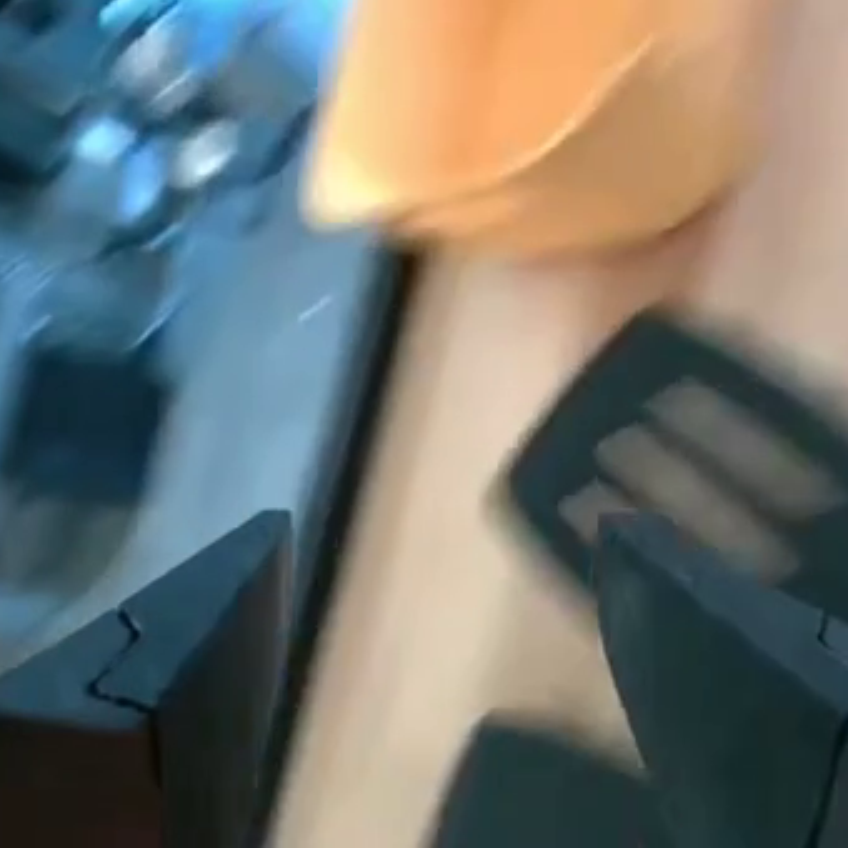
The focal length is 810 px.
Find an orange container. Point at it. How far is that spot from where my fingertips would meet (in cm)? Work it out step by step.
Where the fingertips would meet: at (440, 547), depth ≈ 11.0 cm
Orange container: at (531, 86), depth ≈ 34.4 cm
Ahead = object depth - fingertip depth = 34.4 - 11.0 = 23.4 cm
Right of the fingertips ≈ 6.1 cm
Down from the fingertips ≈ -15.5 cm
Straight-line distance = √(ahead² + right² + down²) = √(23.4² + 6.1² + (-15.5)²) = 28.7 cm
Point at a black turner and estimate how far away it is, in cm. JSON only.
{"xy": [734, 489], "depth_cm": 20.3}
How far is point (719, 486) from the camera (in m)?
0.20
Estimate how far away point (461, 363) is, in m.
0.34
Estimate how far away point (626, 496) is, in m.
0.22
